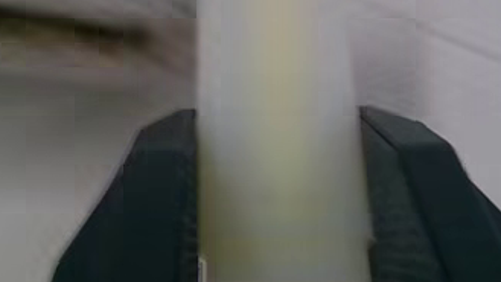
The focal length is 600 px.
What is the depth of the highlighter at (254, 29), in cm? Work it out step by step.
Physical span ~ 2.3 cm
Opposite edges: (199, 31), (345, 26)
Span in the image = sqrt((345 - 199)**2 + (31 - 26)**2) = 146 px
Depth = focal length * physical span / span in the image = 600 * 2.3 / 146 = 9.5 cm
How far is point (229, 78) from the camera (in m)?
0.090
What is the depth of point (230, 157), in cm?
8.5
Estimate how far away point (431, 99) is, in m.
0.208
